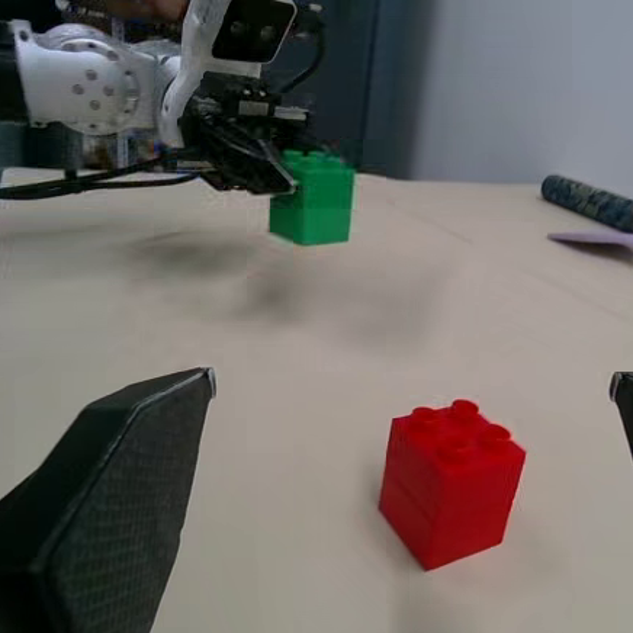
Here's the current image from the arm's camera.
I need the width of the red cube.
~43 mm.
